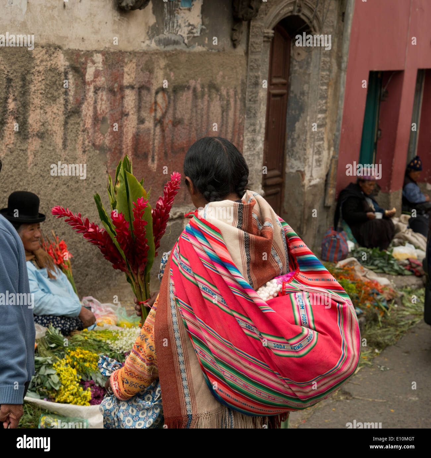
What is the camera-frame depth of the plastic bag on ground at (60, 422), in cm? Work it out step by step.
Edges: (39, 421), (87, 421)
True span across the view ≈ 28.1 cm
Span in the image = 87 − 39 = 48 px
Focal length ≈ 540 px
Depth = focal length × true span ÷ span in the image = 540 × 28.1 ÷ 48 = 316.1 cm
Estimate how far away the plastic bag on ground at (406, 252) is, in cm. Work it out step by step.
Edges: (392, 253), (415, 250)
True span across the view ≈ 35.7 cm
Span in the image = √((415 − 392)² + (253 − 250)²) = 23 px
Depth = focal length × true span ÷ span in the image = 540 × 35.7 ÷ 23 = 838.2 cm
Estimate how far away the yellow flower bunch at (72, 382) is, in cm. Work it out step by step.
Edges: (64, 359), (64, 403)
True span across the view ≈ 26.6 cm
Span in the image = 403 − 359 = 44 px
Depth = focal length × true span ÷ span in the image = 540 × 26.6 ÷ 44 = 326.5 cm
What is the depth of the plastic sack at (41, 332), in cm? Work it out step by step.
Edges: (36, 323), (36, 339)
True span across the view ≈ 11.3 cm
Span in the image = 339 − 323 = 16 px
Depth = focal length × true span ÷ span in the image = 540 × 11.3 ÷ 16 = 381.4 cm
